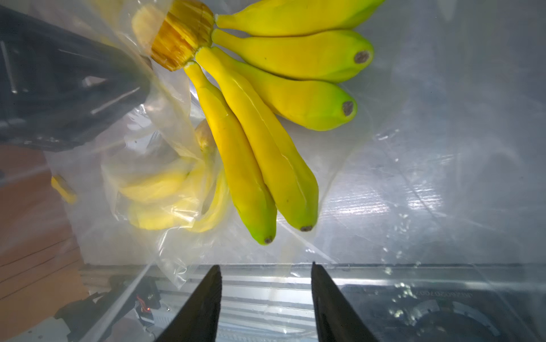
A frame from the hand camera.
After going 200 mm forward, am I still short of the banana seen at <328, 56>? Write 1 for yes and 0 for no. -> 0
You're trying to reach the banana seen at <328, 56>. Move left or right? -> Pretty sure it's right.
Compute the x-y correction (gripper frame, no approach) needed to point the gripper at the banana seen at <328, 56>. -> Shift 41 mm right and 93 mm up.
